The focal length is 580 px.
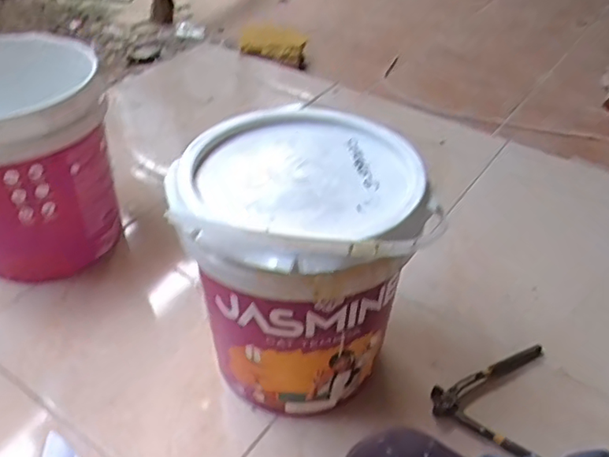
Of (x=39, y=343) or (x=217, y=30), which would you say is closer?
(x=39, y=343)

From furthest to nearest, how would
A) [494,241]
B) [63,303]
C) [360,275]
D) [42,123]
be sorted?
[494,241]
[63,303]
[42,123]
[360,275]

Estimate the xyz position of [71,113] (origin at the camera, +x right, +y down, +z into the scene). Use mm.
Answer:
(-367, -180, 907)

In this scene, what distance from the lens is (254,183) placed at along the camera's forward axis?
70.2 cm

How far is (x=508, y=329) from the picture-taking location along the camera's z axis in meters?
1.00

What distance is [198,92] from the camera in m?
2.01

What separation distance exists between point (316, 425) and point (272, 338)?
0.618 ft

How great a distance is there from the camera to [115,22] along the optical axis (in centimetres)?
206.1

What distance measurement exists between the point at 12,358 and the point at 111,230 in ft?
0.91

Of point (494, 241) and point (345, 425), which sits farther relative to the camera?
point (494, 241)

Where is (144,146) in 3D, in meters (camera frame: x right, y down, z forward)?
(-0.442, -0.225, 1.592)

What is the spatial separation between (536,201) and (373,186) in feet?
2.40

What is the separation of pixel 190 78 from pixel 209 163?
1398mm

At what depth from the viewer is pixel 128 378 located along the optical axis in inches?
33.45

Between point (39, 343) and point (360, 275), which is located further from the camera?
point (39, 343)

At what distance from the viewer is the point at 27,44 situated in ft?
2.99

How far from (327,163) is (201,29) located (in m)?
1.48

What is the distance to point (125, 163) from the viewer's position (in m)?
1.62

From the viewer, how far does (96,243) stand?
101.4cm

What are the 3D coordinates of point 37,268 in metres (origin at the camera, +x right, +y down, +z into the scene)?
(-0.456, 0.068, 0.982)

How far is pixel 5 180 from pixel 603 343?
978mm

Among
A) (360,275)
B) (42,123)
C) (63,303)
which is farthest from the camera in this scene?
(63,303)

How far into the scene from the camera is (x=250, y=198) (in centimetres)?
67.5
